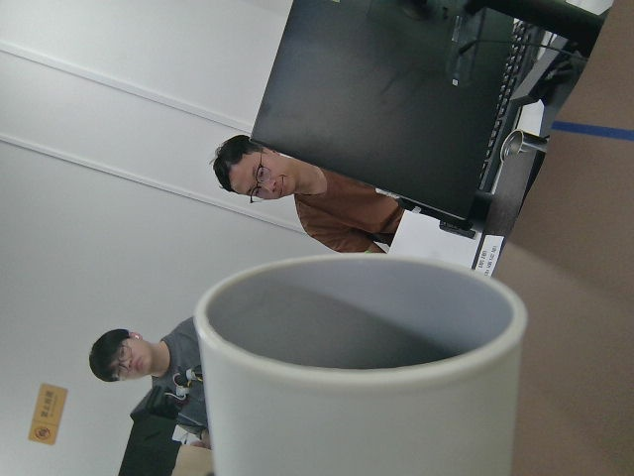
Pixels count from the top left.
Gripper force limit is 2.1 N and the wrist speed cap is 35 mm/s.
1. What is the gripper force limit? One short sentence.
The gripper force limit is 2.1 N.
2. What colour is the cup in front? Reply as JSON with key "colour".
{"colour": "white"}
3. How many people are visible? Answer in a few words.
Two people.
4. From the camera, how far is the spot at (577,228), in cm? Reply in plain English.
Estimated at 47.3 centimeters.
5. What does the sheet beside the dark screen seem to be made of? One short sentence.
It seems to be made of paper.
